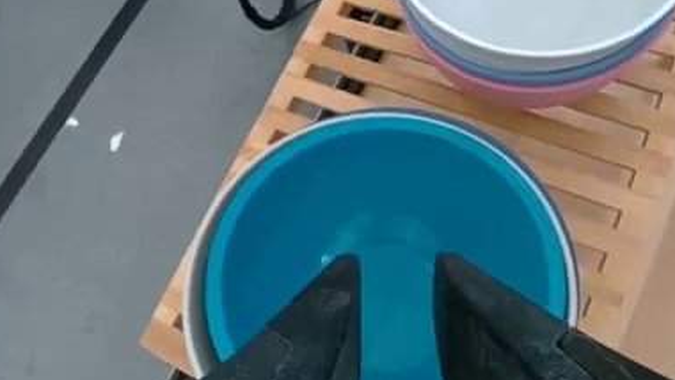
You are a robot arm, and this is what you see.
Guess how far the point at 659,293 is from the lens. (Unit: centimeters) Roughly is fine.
46 cm
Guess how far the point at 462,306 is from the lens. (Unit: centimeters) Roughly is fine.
9 cm
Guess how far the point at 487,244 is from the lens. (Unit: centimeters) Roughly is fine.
27 cm
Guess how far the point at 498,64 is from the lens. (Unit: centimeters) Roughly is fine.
27 cm
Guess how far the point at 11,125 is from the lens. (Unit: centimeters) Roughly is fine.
174 cm
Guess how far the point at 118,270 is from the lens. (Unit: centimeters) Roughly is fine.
151 cm
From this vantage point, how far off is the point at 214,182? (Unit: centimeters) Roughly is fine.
153 cm
